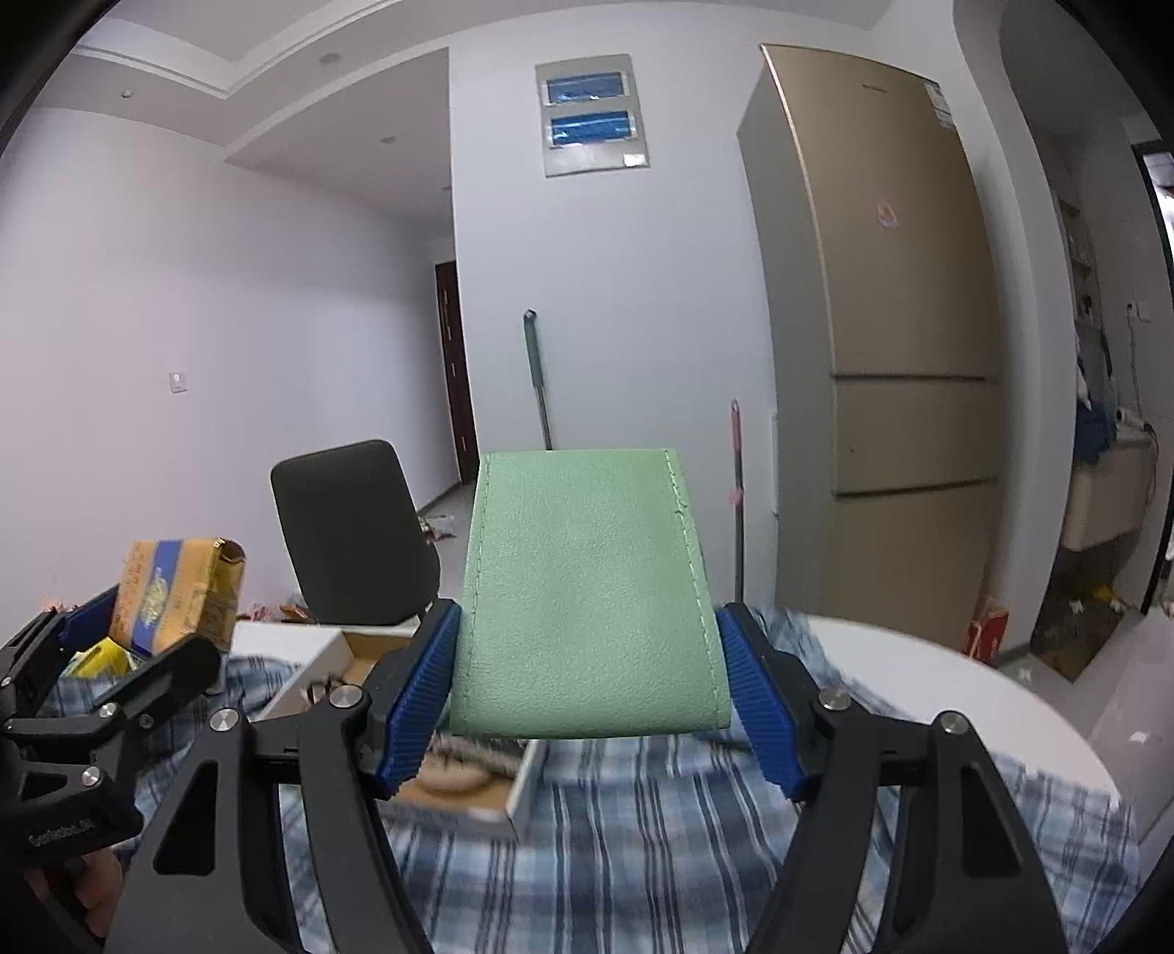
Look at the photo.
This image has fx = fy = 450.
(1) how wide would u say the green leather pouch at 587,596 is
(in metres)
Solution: 0.069 m
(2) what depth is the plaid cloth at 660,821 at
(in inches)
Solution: 9.4 in
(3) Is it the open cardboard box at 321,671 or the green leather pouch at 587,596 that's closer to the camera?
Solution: the green leather pouch
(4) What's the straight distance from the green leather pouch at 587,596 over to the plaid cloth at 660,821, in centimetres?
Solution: 23.0 cm
